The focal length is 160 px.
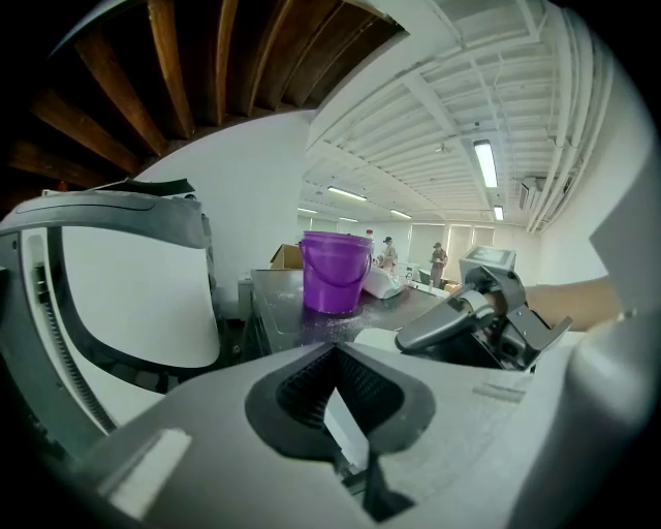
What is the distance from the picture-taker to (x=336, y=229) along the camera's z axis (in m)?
5.067

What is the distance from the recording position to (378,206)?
4.686m

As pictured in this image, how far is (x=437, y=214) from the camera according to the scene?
160.20 inches

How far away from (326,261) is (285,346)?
164 millimetres

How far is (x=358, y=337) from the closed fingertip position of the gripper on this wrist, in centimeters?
7.2

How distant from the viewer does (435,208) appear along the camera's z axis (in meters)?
3.987

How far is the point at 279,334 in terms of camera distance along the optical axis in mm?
221

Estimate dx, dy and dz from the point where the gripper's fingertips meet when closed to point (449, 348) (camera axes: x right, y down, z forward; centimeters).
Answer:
(11.7, 3.4, 2.0)

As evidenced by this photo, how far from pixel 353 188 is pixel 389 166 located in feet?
4.607

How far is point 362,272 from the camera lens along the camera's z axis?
1.059 feet

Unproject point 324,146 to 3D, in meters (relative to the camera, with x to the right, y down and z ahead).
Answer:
(-0.105, -1.901, 2.100)

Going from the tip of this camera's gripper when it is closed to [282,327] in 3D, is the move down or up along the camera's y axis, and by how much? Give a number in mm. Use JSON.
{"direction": "down", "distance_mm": 47}

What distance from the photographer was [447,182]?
2509mm

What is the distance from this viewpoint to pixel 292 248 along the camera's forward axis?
1.125 meters

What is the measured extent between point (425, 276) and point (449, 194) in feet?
8.675

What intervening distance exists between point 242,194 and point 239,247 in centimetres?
49.5

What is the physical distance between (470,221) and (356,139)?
14.145 ft

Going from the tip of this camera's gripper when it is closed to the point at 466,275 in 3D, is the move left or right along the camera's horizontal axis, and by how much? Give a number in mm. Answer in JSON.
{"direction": "right", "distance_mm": 160}

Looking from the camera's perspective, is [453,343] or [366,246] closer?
[453,343]

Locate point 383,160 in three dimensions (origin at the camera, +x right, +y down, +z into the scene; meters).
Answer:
(0.937, -1.903, 2.406)

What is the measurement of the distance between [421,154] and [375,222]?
10.461 feet

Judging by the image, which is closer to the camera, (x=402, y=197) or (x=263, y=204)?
(x=263, y=204)

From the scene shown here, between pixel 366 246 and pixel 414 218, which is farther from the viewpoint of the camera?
pixel 414 218

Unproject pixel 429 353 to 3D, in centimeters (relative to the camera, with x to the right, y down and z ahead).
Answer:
(10.7, 9.6, 14.1)

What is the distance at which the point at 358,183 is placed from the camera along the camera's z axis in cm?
354.7

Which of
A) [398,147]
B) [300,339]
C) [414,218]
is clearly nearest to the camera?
[300,339]

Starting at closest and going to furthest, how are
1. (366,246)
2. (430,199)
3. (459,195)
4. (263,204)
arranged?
(366,246) < (263,204) < (459,195) < (430,199)
